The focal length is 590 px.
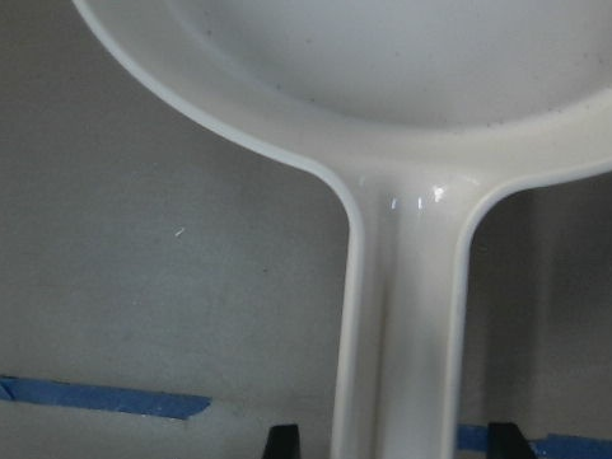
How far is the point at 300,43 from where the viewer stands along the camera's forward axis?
0.202m

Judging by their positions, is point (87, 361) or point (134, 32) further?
point (87, 361)

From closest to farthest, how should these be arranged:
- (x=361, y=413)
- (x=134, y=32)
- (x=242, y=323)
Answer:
(x=361, y=413), (x=134, y=32), (x=242, y=323)

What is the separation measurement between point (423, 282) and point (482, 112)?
3.01 inches

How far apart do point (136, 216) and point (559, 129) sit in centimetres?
14.7

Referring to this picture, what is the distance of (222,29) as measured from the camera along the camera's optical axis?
204mm

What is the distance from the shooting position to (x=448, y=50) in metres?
0.196

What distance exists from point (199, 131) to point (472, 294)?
11.2 cm

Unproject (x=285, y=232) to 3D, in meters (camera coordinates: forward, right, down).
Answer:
(0.212, -0.007, 0.001)

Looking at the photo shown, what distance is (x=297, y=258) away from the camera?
21.3 centimetres

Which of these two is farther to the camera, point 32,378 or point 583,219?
point 32,378

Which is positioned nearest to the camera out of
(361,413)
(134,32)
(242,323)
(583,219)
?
(361,413)

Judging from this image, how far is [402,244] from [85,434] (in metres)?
0.156

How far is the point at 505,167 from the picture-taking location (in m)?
0.155

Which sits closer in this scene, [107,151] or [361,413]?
[361,413]

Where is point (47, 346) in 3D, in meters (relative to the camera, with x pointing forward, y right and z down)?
(0.231, -0.098, 0.045)

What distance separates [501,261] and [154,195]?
0.412 feet

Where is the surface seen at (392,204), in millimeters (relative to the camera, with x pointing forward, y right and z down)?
(155, 23, -7)

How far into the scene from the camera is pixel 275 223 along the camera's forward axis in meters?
0.212

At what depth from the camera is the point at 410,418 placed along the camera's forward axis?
0.148 meters

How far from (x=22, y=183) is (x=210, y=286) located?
0.078 meters

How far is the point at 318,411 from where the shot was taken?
22.0 cm

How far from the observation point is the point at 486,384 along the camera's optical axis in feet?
0.688
